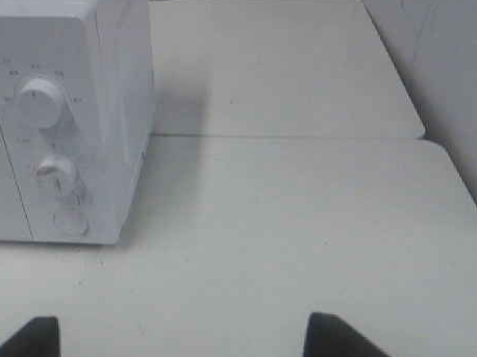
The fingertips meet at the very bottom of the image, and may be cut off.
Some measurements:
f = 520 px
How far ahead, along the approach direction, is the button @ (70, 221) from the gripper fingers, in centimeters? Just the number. 39.9
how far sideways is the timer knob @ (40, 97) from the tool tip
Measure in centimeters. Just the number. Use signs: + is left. +10.8
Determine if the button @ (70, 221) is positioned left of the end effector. yes
